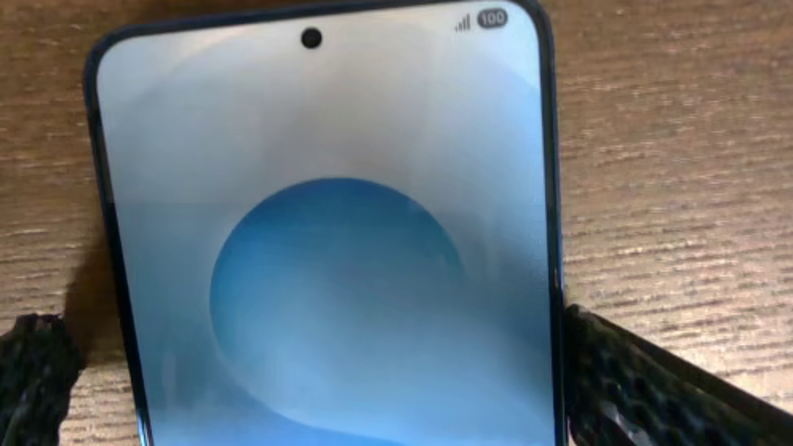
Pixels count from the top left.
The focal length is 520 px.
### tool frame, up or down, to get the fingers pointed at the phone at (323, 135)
Up.

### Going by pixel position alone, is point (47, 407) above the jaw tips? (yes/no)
No.

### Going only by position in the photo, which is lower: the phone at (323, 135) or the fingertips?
The fingertips.

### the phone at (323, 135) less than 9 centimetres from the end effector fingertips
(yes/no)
Yes.

